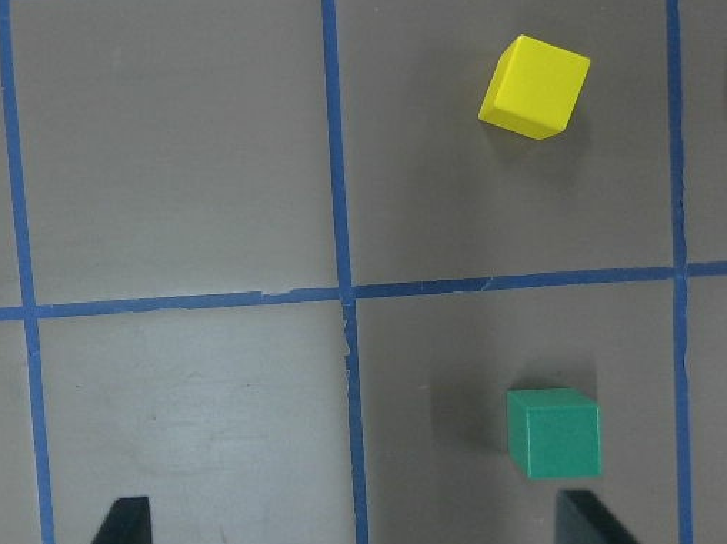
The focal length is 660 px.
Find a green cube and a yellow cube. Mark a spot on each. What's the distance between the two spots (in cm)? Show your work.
Green cube: pixel (554, 424), depth ≈ 43.6 cm
Yellow cube: pixel (539, 79), depth ≈ 42.5 cm
Difference across the image ≈ 22.5 cm
Depth difference = 43.6 − 42.5 = 1.1 cm
Distance = √(difference across the image² + depth difference²) = √(22.5² + 1.1²) = 22.5 cm
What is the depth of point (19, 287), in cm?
49.5
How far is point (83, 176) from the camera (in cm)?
48.8
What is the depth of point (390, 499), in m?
0.494
